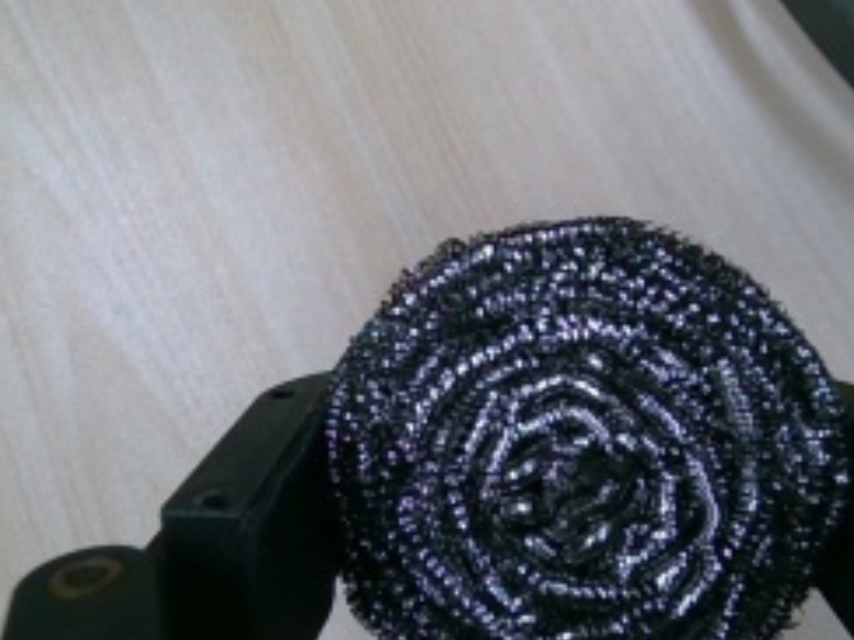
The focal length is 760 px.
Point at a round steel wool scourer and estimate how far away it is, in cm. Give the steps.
Pixel: (586, 445)
Endpoints: (343, 357), (807, 588)
Span in the image = sqrt((807 - 343)^2 + (588 - 357)^2) = 518 px
Physical span: about 5.6 cm
Distance from the camera = focal length * physical span / span in the image = 760 * 5.6 / 518 = 8.2 cm
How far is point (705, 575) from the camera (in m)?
0.078
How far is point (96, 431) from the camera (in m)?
0.161
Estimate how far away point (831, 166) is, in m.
0.162
